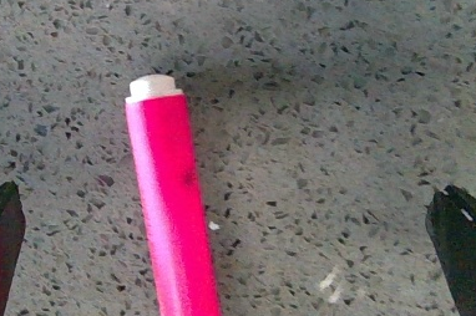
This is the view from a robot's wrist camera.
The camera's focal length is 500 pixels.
For a straight-on approach to the pink pen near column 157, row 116, what lateral and vertical repositioning does the gripper need first?
=> left by 1.3 cm, up by 0.2 cm
Distance the end effector must still advance to draw level with the pink pen?
=> 2.7 cm
